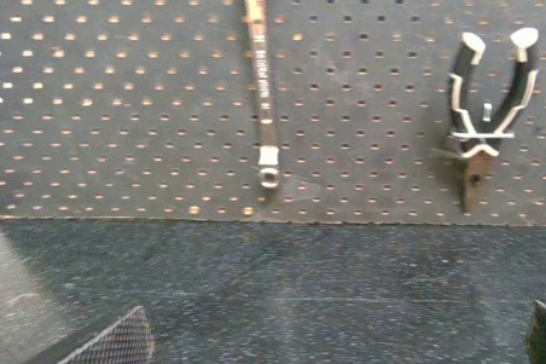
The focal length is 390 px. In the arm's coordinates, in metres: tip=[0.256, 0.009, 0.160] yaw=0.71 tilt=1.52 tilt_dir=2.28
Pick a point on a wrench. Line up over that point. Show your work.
Wrench: at (262, 79)
Where the gripper would land: below the image
Offset right in the image ≈ -0.067 m
Offset up in the image ≈ 0.235 m
Image right, in the arm's axes = (cos(yaw), sin(yaw)) = (cos(0.71), sin(0.71)) = (0.758, 0.652)
Image up, in the arm's axes = (-sin(yaw), cos(yaw)) = (-0.652, 0.758)
Move = offset right × image right + offset up × image up = -0.067 × (0.758, 0.652) + 0.235 × (-0.652, 0.758) = (-0.204, 0.134) m
New position = tip + move = (0.256, 0.009) + (-0.204, 0.134) = (0.052, 0.143) m
Distance to move = √((-0.204)² + 0.134²) = 0.244 m
Already lined up (within 0.02 m)? 0.244 ≥ 0.02, so no
